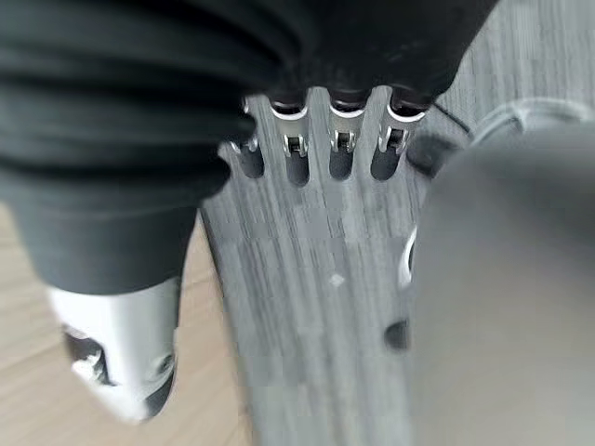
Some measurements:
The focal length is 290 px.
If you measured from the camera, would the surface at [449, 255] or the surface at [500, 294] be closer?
The surface at [500, 294]
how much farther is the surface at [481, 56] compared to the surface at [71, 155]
0.454 m
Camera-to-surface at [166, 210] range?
0.060 m
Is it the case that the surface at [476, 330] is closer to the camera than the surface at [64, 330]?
Nope
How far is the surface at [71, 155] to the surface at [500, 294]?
0.153 m
